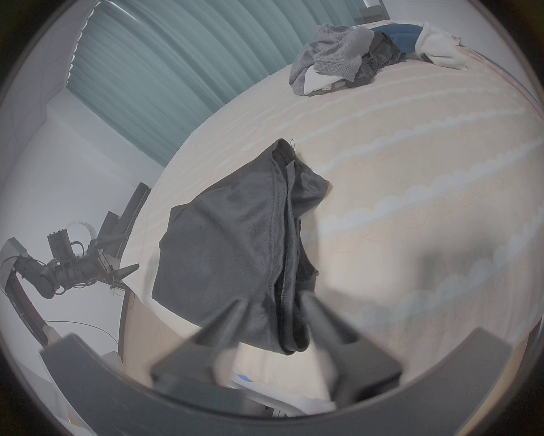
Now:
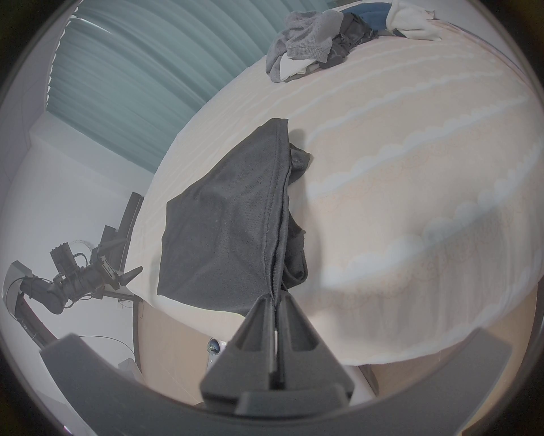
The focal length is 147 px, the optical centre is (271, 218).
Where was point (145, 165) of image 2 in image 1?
[157, 158]
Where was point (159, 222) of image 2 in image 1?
[162, 222]
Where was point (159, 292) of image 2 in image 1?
[154, 296]
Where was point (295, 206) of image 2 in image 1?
[308, 239]
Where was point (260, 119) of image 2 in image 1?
[279, 133]
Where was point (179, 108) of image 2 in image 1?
[197, 106]
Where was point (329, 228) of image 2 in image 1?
[344, 272]
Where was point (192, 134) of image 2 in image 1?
[206, 135]
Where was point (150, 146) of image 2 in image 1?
[164, 140]
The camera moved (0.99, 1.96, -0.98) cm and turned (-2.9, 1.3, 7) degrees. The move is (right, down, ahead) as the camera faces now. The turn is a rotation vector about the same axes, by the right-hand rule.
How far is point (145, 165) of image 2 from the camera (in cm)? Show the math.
Match in image 1: (157, 158)
Lens distortion: too large to triangulate
Depth by eye ≈ 185.4 cm
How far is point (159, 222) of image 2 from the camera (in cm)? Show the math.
Match in image 1: (162, 222)
Lens distortion: too large to triangulate
Depth by eye ≈ 40.3 cm
